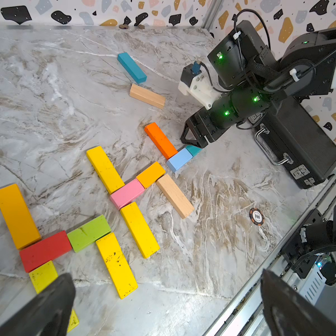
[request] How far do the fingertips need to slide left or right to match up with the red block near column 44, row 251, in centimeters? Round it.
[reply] left by 17cm
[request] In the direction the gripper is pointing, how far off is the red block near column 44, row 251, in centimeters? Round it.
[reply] 13cm
